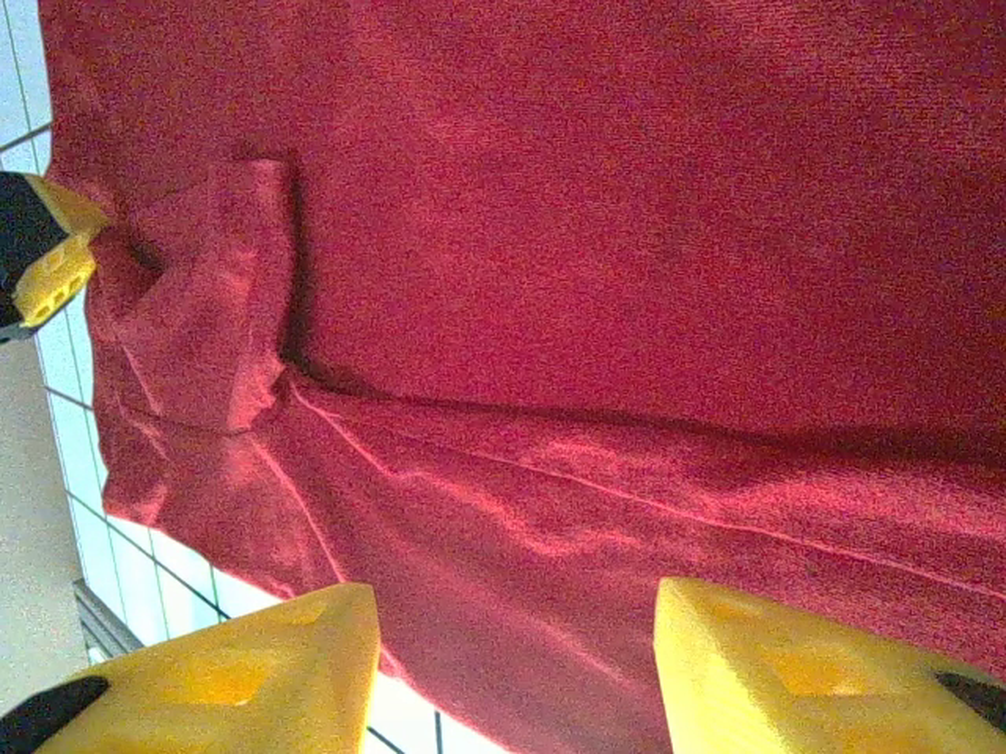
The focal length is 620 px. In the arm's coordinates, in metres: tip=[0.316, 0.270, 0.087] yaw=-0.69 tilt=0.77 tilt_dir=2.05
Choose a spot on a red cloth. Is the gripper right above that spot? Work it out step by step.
Red cloth: at (645, 281)
Going straight down, the gripper lands at: (709, 489)
Gap right in the picture ~ -0.018 m
Gap up in the picture ~ 0.047 m
Picture right, in the arm's axes = (cos(yaw), sin(yaw)) = (cos(-0.69), sin(-0.69)) = (0.771, -0.637)
Picture up, in the arm's axes = (-sin(yaw), cos(yaw)) = (0.637, 0.771)
Move = gap right * picture right + gap up * picture up = -0.018 * (0.771, -0.637) + 0.047 * (0.637, 0.771) = (0.016, 0.048) m
Goal = tip + move = (0.316, 0.270) + (0.016, 0.048) = (0.332, 0.318) m
Distance to move = sqrt(0.016**2 + 0.048**2) = 0.051 m
Lined up (within 0.02 m)? 0.051 >= 0.02, so no
